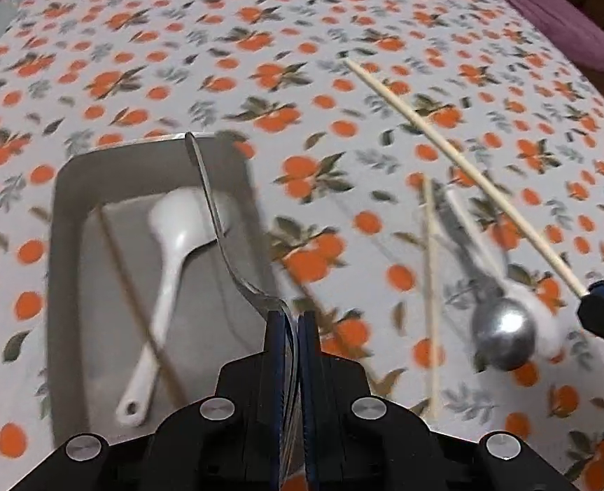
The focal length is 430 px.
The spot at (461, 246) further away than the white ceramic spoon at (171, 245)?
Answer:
Yep.
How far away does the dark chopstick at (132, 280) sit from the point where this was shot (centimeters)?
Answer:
26.0 centimeters.
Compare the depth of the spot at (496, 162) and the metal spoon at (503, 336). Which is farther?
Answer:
The spot at (496, 162).
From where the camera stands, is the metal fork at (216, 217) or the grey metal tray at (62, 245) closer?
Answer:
The grey metal tray.
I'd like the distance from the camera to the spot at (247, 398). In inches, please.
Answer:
3.4 inches.
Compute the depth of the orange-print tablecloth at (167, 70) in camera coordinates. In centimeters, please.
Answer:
39.1 centimeters.
